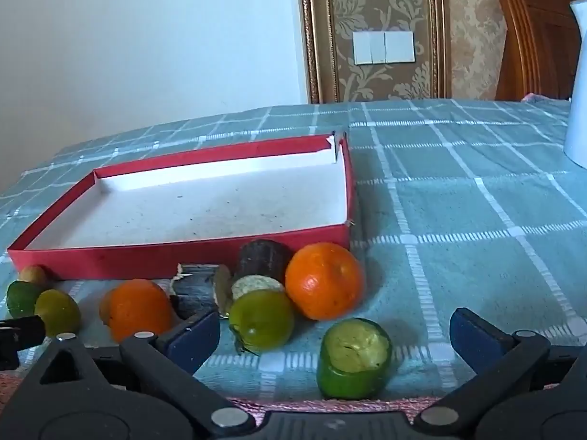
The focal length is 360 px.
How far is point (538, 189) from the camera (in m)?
0.315
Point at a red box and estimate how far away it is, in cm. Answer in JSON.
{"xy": [127, 221], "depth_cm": 31.2}
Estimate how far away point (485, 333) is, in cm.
9.9
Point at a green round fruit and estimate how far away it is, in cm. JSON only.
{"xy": [263, 314], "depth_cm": 16.7}
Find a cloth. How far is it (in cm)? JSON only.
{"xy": [472, 211], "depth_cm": 29.0}
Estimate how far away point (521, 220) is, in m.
0.271
